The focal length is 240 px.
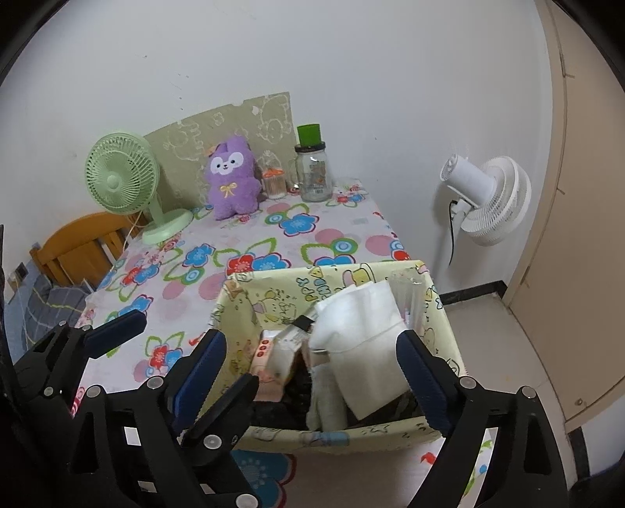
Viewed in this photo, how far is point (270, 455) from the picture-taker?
175mm

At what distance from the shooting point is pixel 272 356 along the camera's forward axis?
196 mm

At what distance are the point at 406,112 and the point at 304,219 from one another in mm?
448

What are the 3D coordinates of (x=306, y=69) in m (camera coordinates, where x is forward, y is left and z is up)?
(0.470, 0.010, 0.515)

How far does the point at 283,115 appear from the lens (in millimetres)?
552

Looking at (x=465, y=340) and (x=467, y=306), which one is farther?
(x=467, y=306)

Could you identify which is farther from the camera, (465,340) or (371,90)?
(465,340)

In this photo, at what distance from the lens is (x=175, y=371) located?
0.075 meters

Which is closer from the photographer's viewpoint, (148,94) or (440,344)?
(440,344)

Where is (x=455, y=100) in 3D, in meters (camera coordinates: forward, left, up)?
(0.505, -0.445, 0.514)

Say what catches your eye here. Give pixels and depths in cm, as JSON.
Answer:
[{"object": "flowery table", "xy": [234, 250], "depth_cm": 45.4}, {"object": "white soft pack", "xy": [363, 336], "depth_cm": 15.0}, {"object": "green lid", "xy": [309, 135], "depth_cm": 47.3}, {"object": "yellow cartoon box", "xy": [250, 301], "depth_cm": 25.1}]

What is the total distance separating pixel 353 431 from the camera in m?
0.112

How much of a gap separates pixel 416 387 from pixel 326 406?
0.108 m

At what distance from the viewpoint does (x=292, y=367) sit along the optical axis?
0.191 m

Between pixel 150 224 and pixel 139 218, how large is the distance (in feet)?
0.400

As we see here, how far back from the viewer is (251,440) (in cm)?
11.5

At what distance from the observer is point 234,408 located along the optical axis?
89 mm

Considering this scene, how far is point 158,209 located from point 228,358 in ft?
1.840
